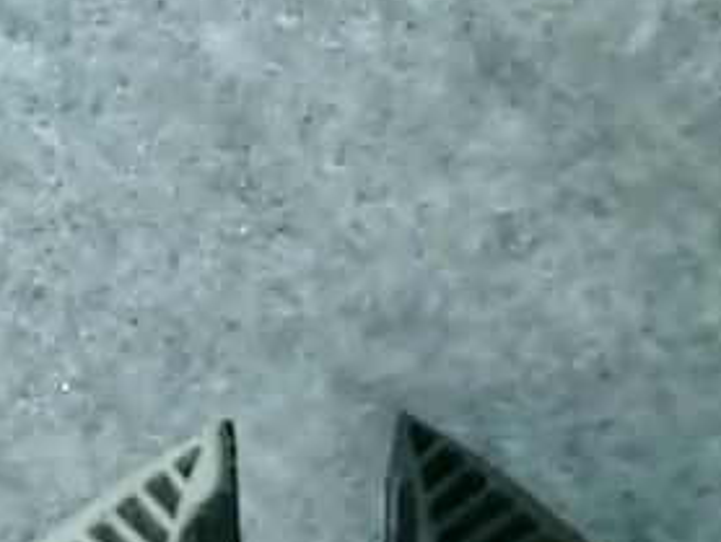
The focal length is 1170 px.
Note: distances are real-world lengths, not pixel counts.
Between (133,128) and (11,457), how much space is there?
1.87 inches

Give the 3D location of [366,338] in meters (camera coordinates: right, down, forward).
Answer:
(0.001, 0.009, 0.153)

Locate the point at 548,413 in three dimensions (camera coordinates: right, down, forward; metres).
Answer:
(0.024, 0.018, 0.149)

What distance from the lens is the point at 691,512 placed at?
0.147 metres

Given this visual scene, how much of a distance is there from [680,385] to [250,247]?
2.30 inches

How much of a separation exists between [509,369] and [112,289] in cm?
5.4

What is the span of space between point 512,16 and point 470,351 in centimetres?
4.4

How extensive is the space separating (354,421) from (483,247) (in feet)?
0.093

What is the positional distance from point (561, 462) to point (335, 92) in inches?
2.23

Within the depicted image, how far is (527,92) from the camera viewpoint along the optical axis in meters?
0.153

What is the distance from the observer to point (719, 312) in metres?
0.148

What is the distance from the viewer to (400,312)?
153mm

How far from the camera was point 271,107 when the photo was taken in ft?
0.513

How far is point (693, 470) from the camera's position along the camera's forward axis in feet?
0.482

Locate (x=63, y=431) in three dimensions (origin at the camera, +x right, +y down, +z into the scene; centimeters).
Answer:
(-4.0, 2.2, 15.7)

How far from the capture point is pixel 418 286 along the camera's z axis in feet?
0.501

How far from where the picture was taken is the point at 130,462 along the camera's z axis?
0.510 ft

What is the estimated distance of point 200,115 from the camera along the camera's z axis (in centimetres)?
15.7
